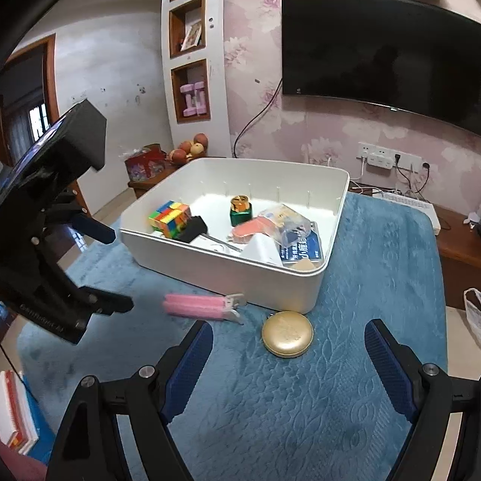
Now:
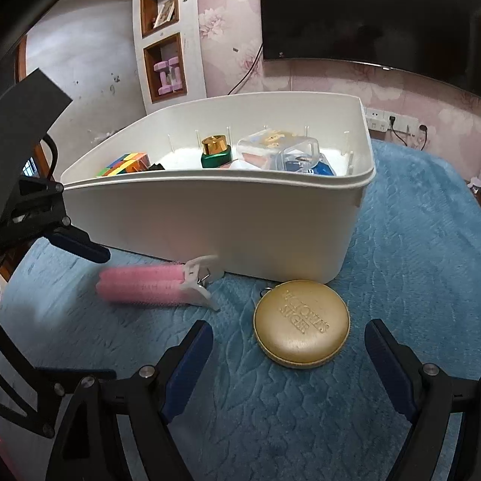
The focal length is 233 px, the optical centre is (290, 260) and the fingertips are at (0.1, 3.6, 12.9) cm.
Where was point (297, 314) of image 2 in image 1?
[285, 329]
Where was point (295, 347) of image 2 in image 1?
[282, 346]
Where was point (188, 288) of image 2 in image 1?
[227, 311]
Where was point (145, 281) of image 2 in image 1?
[198, 304]
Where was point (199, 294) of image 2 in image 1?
[233, 315]
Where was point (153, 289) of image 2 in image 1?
[204, 310]
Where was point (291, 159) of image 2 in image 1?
[293, 229]
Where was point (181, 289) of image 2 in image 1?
[223, 311]
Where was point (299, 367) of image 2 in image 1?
[284, 356]
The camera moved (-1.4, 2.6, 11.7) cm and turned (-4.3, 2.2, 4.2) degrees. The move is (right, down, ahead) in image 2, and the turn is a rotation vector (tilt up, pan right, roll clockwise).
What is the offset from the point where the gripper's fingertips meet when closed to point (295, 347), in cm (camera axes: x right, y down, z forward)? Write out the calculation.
Match in image 1: (282, 346)
Lens distortion: too large to triangulate
Depth ~ 11.0 cm
Right of the camera ~ 0.3 cm
Down from the camera ~ 4.3 cm
Offset = (right, down, depth) - fingertips = (0.3, 4.3, 11.0) - (0.1, 3.6, 12.9) = (0.2, 0.7, -1.9) cm
Between the fingers? yes
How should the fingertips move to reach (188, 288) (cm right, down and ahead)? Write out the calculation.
Match in image 1: (227, 311)
Lens distortion: small
Corrected for the turn = (227, 311) rotated by (4.3, -2.2, -4.2) degrees = (222, 298)
Shift in x = 222 - 188 = 34 px
Pixels from centre = 222 - 290 = -68 px
Depth = (focal length * move right - pixels from centre * move ahead) / shift = (233 * (-1.4) - (-68) * 11.7) / 34 = (-326.2 - (-795.6)) / 34 = 469.4 / 34 = 13.8 cm
Right of the camera ~ -6.5 cm
Down from the camera ~ 1.8 cm
Offset = (right, down, depth) - fingertips = (-6.5, 1.8, 13.8) - (0.1, 3.6, 12.9) = (-6.6, -1.8, 0.9) cm
Between the fingers? no
